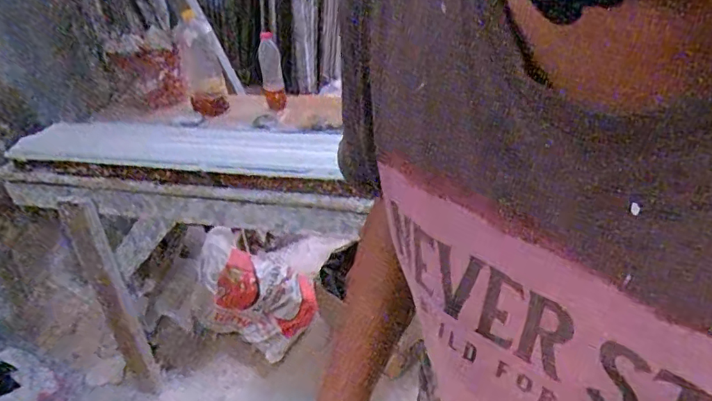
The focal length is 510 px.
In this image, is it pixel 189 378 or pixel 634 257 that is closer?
pixel 634 257

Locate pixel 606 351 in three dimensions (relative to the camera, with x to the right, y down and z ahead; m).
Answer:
(0.109, 0.066, 0.224)

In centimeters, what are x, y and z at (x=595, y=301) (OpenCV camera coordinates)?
(10.1, 4.3, 21.8)

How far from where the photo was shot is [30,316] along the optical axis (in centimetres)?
178.9

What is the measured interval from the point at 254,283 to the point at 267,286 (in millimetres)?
57

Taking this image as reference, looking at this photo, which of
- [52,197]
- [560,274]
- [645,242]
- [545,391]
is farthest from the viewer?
[52,197]

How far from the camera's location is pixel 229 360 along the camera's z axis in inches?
69.11

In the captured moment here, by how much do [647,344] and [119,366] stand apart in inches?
77.43

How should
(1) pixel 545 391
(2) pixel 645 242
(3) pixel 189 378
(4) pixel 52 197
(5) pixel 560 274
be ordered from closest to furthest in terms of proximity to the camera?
1. (2) pixel 645 242
2. (5) pixel 560 274
3. (1) pixel 545 391
4. (4) pixel 52 197
5. (3) pixel 189 378

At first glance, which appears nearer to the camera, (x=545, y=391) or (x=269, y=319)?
(x=545, y=391)

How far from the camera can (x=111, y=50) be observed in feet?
5.032

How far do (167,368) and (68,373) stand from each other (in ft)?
1.183

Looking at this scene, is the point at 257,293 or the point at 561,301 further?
the point at 257,293

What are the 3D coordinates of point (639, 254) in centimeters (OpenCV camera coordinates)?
(11.3, 2.2, 20.5)

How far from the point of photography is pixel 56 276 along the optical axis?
1878mm

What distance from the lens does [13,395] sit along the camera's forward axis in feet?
5.152

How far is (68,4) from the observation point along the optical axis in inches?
55.28

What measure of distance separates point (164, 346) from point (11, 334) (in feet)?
1.776

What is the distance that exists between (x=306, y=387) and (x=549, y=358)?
1.630 meters

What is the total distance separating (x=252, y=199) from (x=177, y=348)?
0.795 m

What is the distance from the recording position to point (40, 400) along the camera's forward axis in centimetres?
162.1

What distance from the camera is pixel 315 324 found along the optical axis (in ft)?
6.187

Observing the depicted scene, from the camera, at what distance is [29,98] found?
121.9 centimetres
